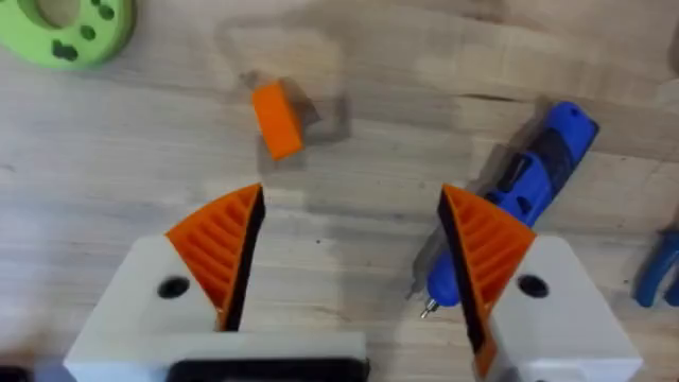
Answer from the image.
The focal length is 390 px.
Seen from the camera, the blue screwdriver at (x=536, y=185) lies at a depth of 32.0cm.
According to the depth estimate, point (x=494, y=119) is 33.7cm from the camera.
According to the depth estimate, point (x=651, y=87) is 34.4cm from the camera.
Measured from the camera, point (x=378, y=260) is 36.8cm away.
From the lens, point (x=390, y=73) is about 31.4cm away.
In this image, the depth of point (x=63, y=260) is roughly 33.3cm.
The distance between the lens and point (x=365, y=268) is 36.9cm.
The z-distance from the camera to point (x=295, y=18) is 29.3cm.
